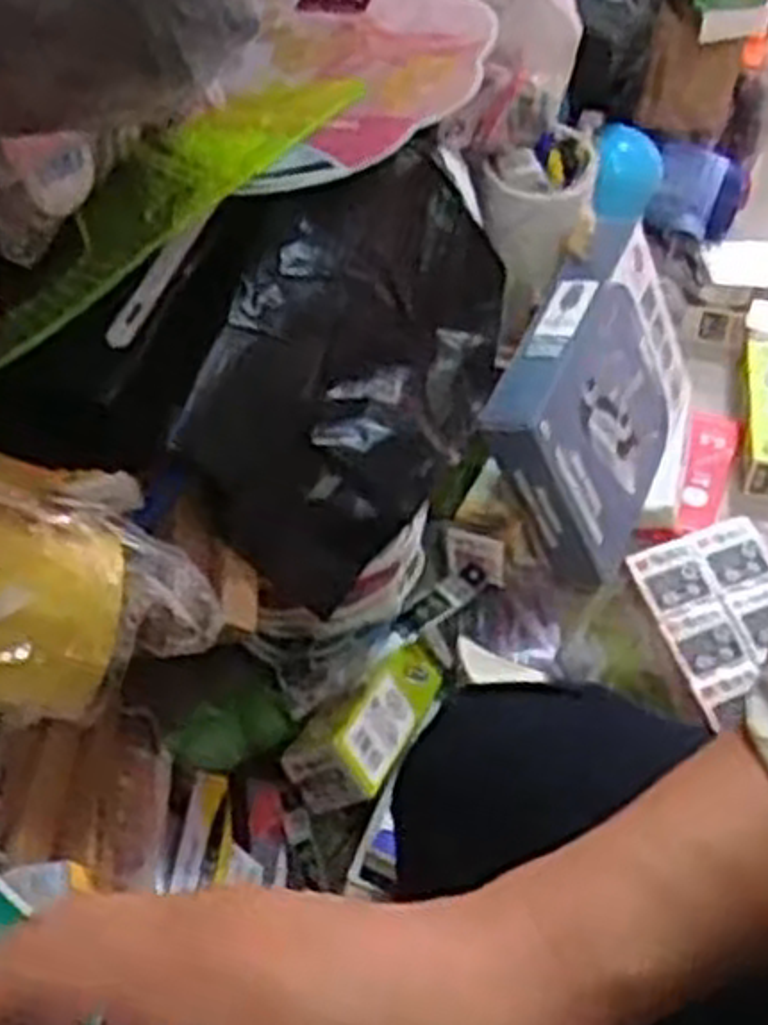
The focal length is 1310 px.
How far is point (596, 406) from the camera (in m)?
0.992
